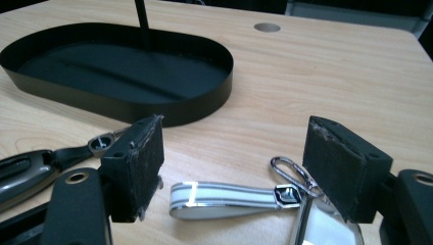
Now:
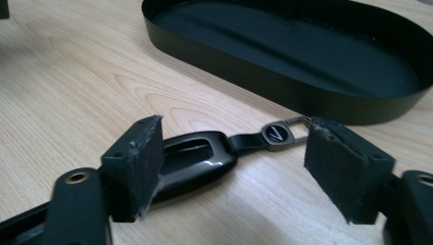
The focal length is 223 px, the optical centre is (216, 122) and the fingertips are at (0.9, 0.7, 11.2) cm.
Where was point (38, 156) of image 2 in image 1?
out of view
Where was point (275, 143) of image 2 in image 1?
[97, 150]
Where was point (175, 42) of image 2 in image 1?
[38, 85]
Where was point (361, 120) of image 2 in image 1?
[179, 122]
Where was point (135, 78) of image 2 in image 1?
out of view
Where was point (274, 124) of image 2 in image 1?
[102, 136]
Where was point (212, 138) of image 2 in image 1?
[36, 155]
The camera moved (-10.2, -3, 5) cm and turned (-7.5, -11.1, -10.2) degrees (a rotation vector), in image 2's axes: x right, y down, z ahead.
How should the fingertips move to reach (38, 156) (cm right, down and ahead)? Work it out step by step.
In image 1: out of view, so can't triangulate
Depth by eye ≈ 15.5 cm
Right of the camera = (x - centre x) * depth / focal length = (38 - 216) * 15.5 / 223 = -12.4 cm
Down from the camera = (y - centre y) * depth / focal length = (156 - 122) * 15.5 / 223 = 2.4 cm
Offset = (right, down, depth) - fingertips = (-12.4, 2.4, 15.5) - (0.9, 0.7, 11.2) = (-13.3, 1.7, 4.3) cm
Between the fingers? no
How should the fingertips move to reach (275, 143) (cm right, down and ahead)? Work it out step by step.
In image 1: (97, 150)
Lens distortion: small
With the camera's turn undone = (97, 150) rotated by (7.5, 11.1, 10.2) degrees = (148, 104)
Disparity in x = 148 - 275 = -127 px
Pixels from centre = 148 - 216 = -68 px
Depth = (focal length * move right - pixels from centre * move ahead) / disparity = (223 * (-10.2) - (-68) * 5) / (-127) = (-2274.6 - (-340)) / (-127) = -1934.6 / (-127) = 15.2 cm
Right of the camera = (x - centre x) * depth / focal length = (275 - 216) * 15.2 / 223 = 4.0 cm
Down from the camera = (y - centre y) * depth / focal length = (143 - 122) * 15.2 / 223 = 1.4 cm
Offset = (right, down, depth) - fingertips = (4.0, 1.4, 15.2) - (0.9, 0.7, 11.2) = (3.1, 0.7, 4.0) cm
Between the fingers? no
